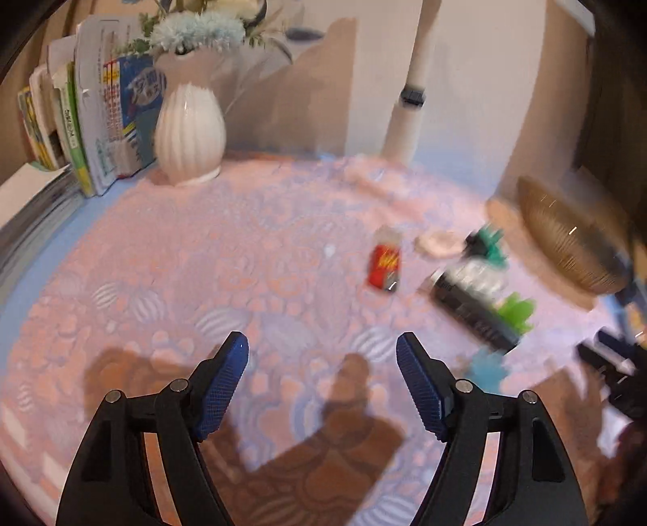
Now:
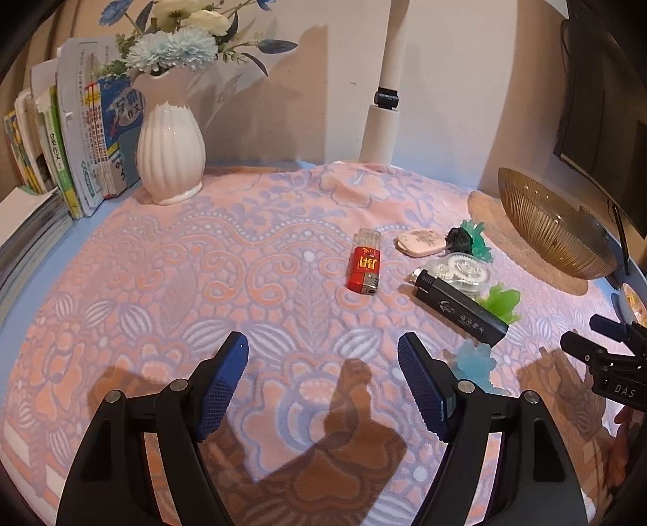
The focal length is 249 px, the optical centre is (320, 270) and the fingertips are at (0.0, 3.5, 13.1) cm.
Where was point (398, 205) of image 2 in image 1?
[418, 205]
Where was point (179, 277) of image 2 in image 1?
[195, 262]
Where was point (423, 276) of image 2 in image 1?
[442, 279]
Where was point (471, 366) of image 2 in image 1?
[484, 371]
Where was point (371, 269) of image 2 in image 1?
[391, 268]
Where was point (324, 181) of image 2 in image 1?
[346, 174]
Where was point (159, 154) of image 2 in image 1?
[179, 135]
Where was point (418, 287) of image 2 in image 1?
[436, 290]
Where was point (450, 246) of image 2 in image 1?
[468, 250]
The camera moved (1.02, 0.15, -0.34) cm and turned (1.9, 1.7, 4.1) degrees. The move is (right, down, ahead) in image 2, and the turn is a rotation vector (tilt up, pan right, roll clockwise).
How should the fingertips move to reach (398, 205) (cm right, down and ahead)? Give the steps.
In image 1: (418, 205)
Lens distortion: small
With the camera's turn undone = (418, 205) rotated by (-1.9, -1.7, -4.1) degrees = (404, 208)
Shift in x = 404 − 398 = 6 px, too small to triangulate
Depth by eye ≈ 26.9 cm
Right of the camera ≈ 8.9 cm
Down from the camera ≈ -7.4 cm
Offset = (right, down, depth) − fingertips = (8.9, -7.4, 26.9) − (0.0, 3.5, 13.1) = (8.9, -10.9, 13.8) cm
Would closing now pinch that exact spot? no
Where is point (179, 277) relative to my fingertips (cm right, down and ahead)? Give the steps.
In image 1: (195, 262)
Lens distortion: too large to triangulate
Depth by eye ≈ 17.3 cm
Right of the camera ≈ -11.0 cm
Down from the camera ≈ 0.6 cm
Offset = (right, down, depth) − fingertips = (-11.0, 0.6, 17.3) − (0.0, 3.5, 13.1) = (-11.0, -2.9, 4.2) cm
Would closing now pinch that exact spot? no
